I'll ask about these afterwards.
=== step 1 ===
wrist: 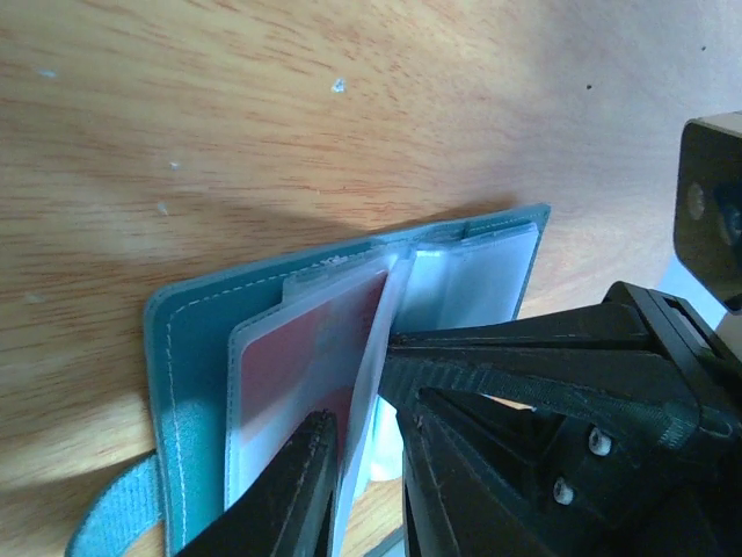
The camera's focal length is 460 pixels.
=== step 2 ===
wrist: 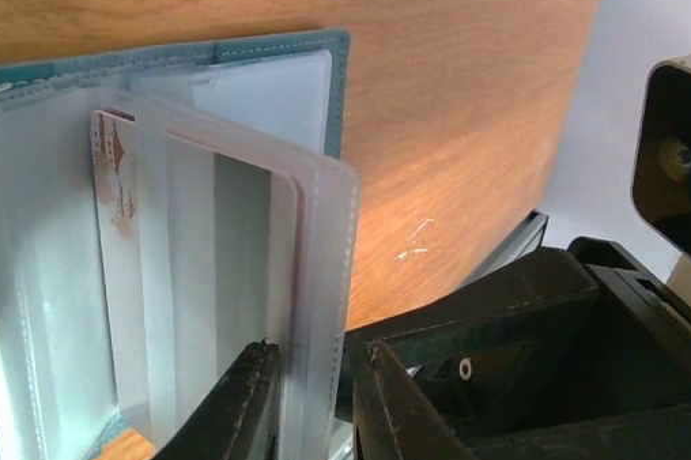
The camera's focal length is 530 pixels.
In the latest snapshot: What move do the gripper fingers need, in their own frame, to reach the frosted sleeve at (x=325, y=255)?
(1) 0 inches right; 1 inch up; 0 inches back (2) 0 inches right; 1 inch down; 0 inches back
1
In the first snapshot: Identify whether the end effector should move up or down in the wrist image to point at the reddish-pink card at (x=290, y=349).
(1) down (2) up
2
